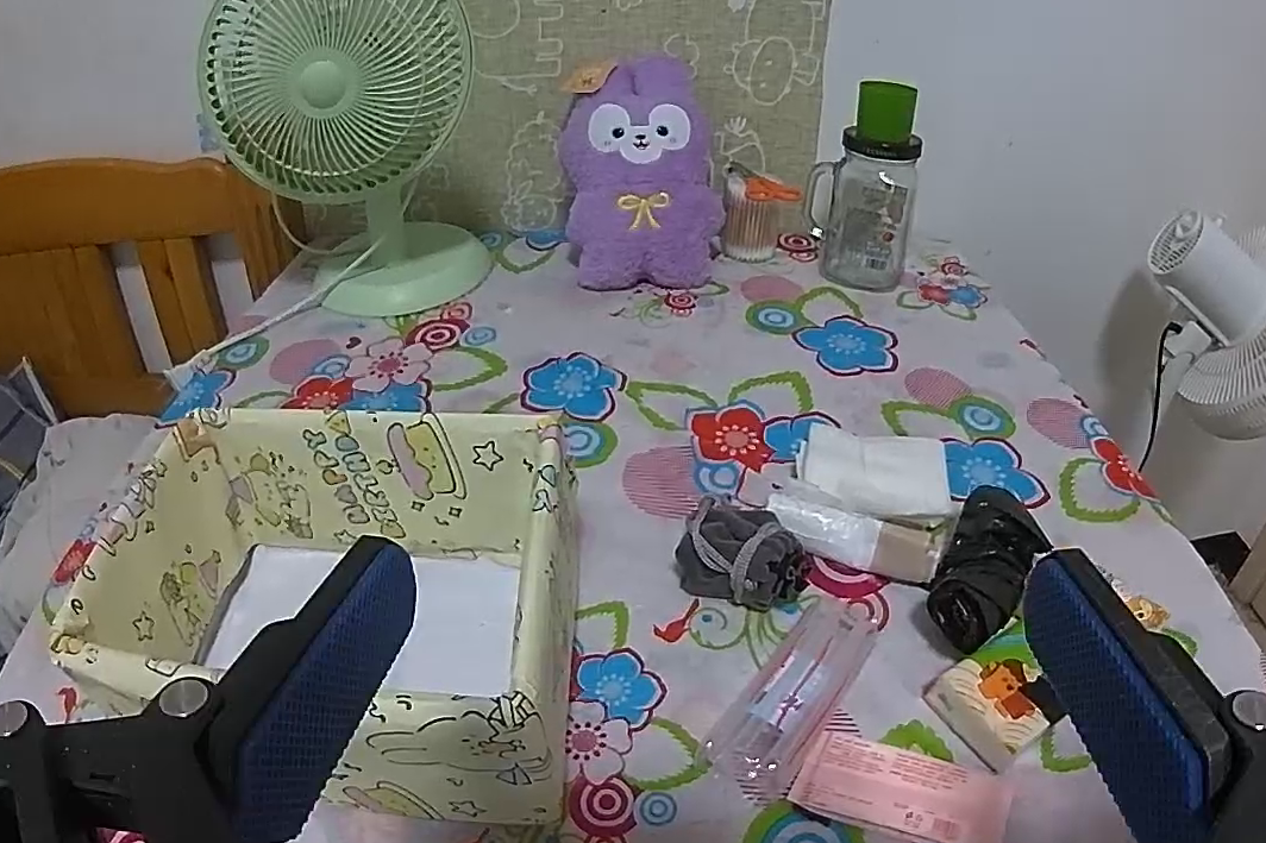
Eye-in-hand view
Query: I'm curious how wide the purple plush @ (645,214) is.
Result: My estimate is 12.4 cm.
Query: Which sits in front relative to the camera, the white cloth @ (883,477) or the pink packet @ (942,804)?
Result: Pretty sure it's the pink packet.
Query: I'm trying to figure out if the purple plush @ (645,214) or the box @ (467,488) is closer to the camera. Which?
Result: The box is closer.
Query: What's the z-distance of the green desk fan @ (334,48) from the camera?
Result: 43.1 cm or so.
